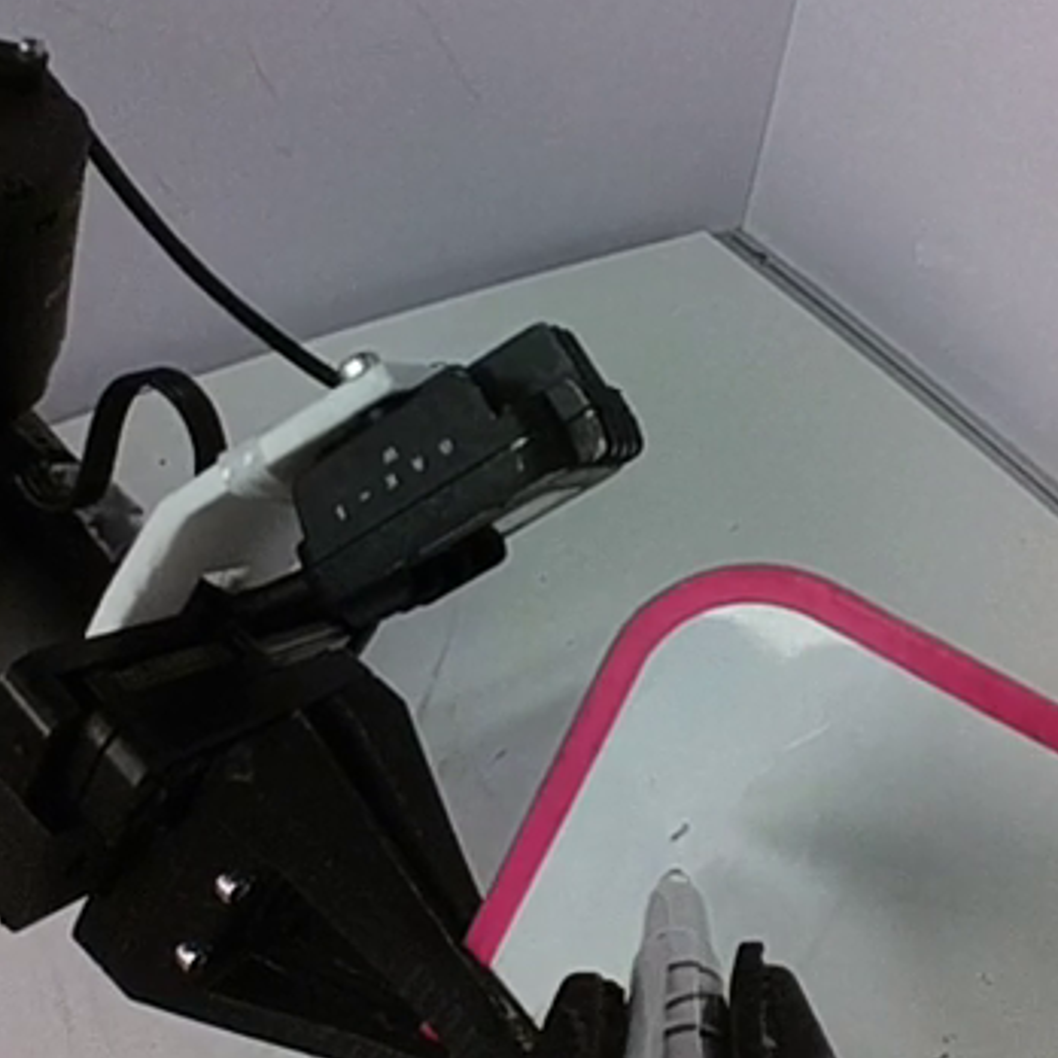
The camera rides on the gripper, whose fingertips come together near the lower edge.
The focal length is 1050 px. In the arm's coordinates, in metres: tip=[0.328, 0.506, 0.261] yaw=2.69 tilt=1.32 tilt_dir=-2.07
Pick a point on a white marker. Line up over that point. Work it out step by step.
White marker: pixel (676, 989)
Spot straight below the gripper: (695, 1012)
Offset right in the image ≈ -0.003 m
Offset up in the image ≈ -0.001 m
Image right, in the arm's axes = (cos(yaw), sin(yaw)) = (cos(2.69), sin(2.69)) = (-0.900, 0.436)
Image up, in the arm's axes = (-sin(yaw), cos(yaw)) = (-0.436, -0.900)
Move = offset right × image right + offset up × image up = -0.003 × (-0.900, 0.436) + (-0.001) × (-0.436, -0.900) = (0.003, 0.000) m
New position = tip + move = (0.328, 0.506) + (0.003, 0.000) = (0.331, 0.506) m
Distance to move = √(0.003² + 0.000²) = 0.003 m
Lined up before moving (within 0.02 m)? 0.003 < 0.02, so yes
